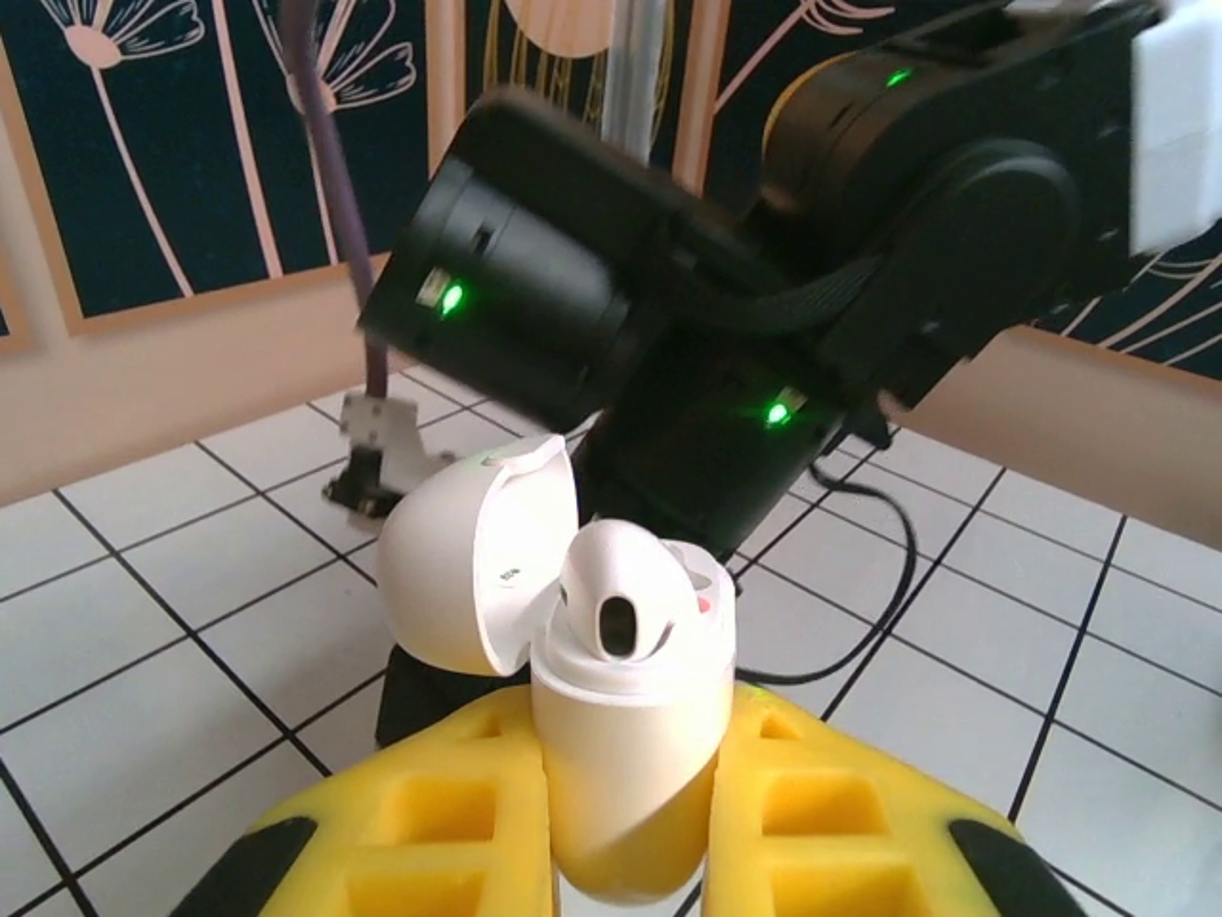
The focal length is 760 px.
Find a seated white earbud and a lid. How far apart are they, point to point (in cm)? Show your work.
Seated white earbud: at (625, 591), depth ≈ 7.2 cm
Lid: at (472, 545), depth ≈ 7.3 cm
Gap across the image ≈ 1.5 cm
Depth gap = 7.3 − 7.2 = 0.1 cm
Straight-line distance = √(gap across the image² + depth gap²) = √(1.5² + 0.1²) = 1.5 cm
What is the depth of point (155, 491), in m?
0.537
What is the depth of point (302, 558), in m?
0.494
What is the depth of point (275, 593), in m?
0.464
